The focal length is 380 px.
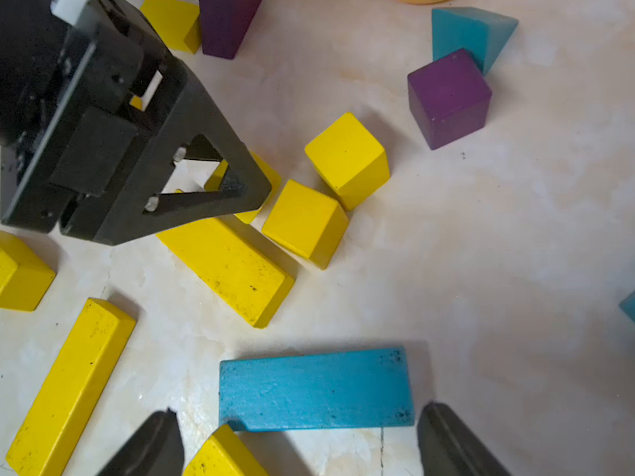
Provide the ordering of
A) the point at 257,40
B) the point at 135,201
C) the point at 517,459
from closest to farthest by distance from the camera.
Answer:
1. the point at 135,201
2. the point at 517,459
3. the point at 257,40

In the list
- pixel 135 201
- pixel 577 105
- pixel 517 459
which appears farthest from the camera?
pixel 577 105

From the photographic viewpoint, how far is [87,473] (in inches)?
8.34

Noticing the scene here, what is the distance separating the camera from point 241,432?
19.4 cm

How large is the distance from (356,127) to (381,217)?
0.153ft

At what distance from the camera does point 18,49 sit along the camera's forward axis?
108 mm

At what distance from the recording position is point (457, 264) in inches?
7.46

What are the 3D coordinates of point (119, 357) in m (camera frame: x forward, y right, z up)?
(0.225, -0.118, -0.065)

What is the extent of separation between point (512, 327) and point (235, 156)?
0.141 m

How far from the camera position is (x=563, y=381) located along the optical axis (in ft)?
0.549

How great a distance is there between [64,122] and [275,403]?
0.138 meters

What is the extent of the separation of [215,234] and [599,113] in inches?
8.03

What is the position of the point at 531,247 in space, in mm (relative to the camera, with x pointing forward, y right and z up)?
(183, 99, -3)

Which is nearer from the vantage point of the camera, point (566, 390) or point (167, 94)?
point (167, 94)

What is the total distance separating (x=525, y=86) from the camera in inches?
7.99

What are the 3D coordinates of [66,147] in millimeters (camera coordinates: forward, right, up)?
(111, -76, 26)

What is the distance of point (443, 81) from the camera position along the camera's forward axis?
183mm

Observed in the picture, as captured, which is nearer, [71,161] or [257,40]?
[71,161]

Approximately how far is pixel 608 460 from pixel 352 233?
0.438ft

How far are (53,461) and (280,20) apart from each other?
11.29 inches

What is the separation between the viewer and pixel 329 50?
0.243m

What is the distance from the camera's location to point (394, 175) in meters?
0.209

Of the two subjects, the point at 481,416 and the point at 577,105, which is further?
the point at 577,105
